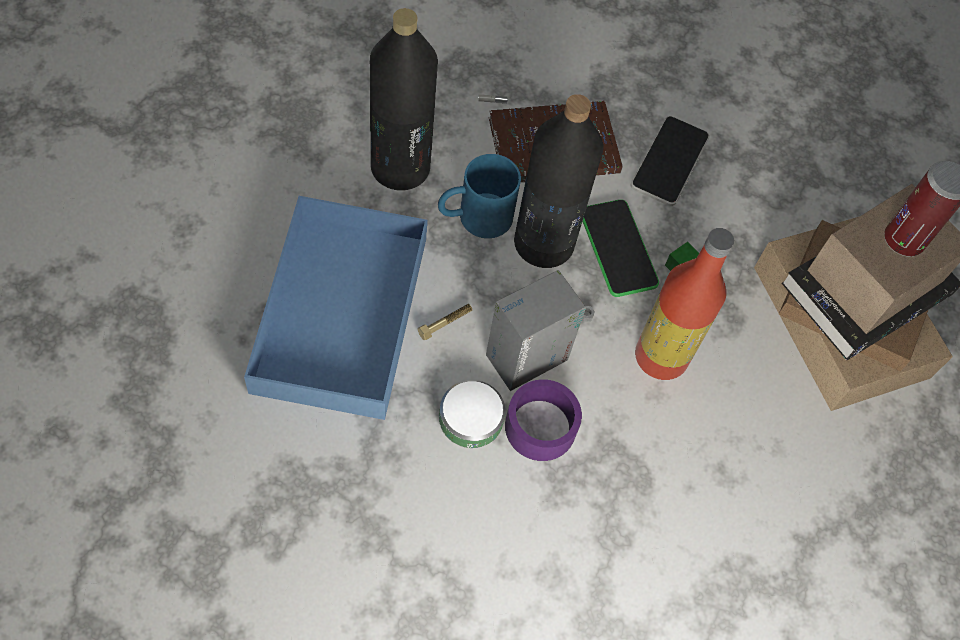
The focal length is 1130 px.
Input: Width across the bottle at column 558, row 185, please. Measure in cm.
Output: Somewhere near 8cm.
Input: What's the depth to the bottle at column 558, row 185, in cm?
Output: The bottle at column 558, row 185 sits about 142cm away.
